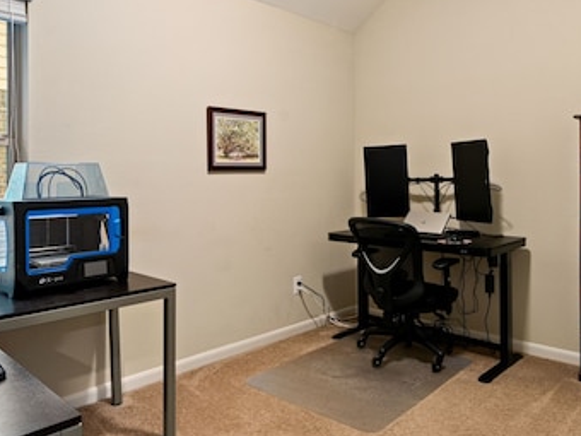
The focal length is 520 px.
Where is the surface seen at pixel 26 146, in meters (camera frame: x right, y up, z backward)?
(-1.30, 0.36, -2.58)

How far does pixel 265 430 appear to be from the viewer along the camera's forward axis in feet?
8.37

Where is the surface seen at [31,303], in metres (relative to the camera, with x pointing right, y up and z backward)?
(-1.00, -0.33, -2.06)

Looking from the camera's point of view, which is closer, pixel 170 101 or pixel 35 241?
pixel 35 241

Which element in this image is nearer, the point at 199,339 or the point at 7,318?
the point at 7,318

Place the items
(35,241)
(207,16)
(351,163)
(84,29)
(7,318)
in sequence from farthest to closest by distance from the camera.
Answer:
(351,163), (207,16), (84,29), (35,241), (7,318)

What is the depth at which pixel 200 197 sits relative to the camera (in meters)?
3.31

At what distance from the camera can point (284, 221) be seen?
3878 millimetres

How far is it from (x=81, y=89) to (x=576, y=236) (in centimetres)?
305

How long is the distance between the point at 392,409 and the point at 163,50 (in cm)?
238

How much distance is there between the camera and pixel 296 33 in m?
3.85

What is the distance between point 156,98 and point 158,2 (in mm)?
566

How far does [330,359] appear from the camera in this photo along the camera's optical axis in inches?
135

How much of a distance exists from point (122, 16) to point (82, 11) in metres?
0.22

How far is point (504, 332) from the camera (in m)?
3.30

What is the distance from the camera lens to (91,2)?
2721 millimetres

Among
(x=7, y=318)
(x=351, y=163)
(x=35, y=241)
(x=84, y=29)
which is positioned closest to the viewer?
(x=7, y=318)

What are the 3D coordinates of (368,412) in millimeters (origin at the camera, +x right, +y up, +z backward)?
(399, -987, -2705)

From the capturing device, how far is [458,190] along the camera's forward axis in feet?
11.3

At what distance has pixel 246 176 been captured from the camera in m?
3.58

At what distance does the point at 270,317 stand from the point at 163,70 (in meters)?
1.87

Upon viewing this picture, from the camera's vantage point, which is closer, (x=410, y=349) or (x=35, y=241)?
(x=35, y=241)

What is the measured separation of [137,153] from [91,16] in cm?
77
